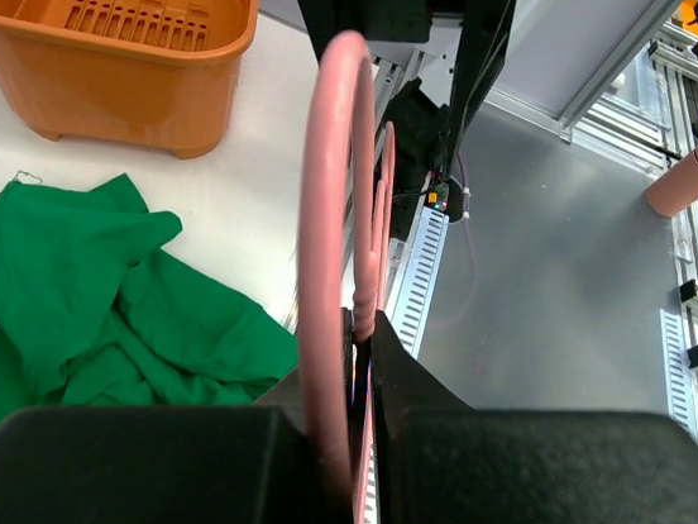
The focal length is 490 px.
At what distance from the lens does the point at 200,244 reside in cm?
55.2

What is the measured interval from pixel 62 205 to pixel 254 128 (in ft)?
0.935

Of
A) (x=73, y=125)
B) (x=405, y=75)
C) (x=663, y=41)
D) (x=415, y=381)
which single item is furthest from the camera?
(x=663, y=41)

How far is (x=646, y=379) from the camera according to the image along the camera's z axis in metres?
0.617

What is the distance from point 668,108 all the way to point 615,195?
14.07 inches

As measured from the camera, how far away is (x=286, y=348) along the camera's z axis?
48.1 centimetres

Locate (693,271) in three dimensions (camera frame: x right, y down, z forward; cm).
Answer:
(54.1, 1.5, 74.4)

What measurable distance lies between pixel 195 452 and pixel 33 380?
41.2cm

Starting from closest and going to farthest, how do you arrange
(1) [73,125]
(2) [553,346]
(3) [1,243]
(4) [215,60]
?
(3) [1,243], (4) [215,60], (1) [73,125], (2) [553,346]

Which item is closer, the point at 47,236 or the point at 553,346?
the point at 47,236

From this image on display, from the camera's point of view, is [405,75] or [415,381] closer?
[415,381]

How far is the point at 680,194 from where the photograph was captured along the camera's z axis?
756 millimetres

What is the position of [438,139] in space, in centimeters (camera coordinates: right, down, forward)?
(10.1, -13.8, 55.0)

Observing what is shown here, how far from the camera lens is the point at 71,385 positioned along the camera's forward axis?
0.395 meters

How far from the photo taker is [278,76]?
72.4 cm

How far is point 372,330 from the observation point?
12.2 centimetres

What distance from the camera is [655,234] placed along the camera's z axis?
2.521ft

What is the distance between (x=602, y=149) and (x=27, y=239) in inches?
33.60

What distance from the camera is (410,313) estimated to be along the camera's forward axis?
0.575 metres

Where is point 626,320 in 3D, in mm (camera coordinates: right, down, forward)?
(382, 81, 659)

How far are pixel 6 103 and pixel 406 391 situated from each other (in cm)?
67.1

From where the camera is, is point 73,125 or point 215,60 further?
point 73,125

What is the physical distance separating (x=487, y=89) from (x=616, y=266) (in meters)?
0.557
